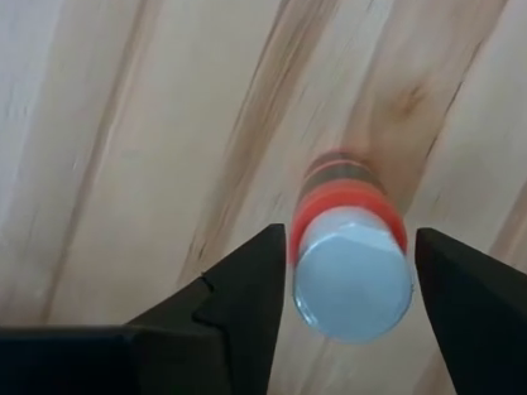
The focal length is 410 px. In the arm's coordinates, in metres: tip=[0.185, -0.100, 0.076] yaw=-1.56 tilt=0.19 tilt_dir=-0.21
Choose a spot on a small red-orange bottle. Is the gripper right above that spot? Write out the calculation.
Small red-orange bottle: pixel (349, 271)
Where the gripper would land: (352, 243)
Error right in the picture ≈ -0.003 m
Error up in the picture ≈ 0.000 m
Picture right, in the arm's axes = (cos(yaw), sin(yaw)) = (cos(-1.56), sin(-1.56)) = (0.011, -1.000)
Picture up, in the arm's axes = (-sin(yaw), cos(yaw)) = (1.000, 0.011)
Move = error right × picture right + error up × picture up = -0.003 × (0.011, -1.000) + 0.000 × (1.000, 0.011) = (0.000, 0.003) m
New position = tip + move = (0.185, -0.100) + (0.000, 0.003) = (0.185, -0.097) m
Distance to move = √(0.000² + 0.003²) = 0.003 m
Lined up (within 0.02 m)? 0.003 < 0.02, so yes
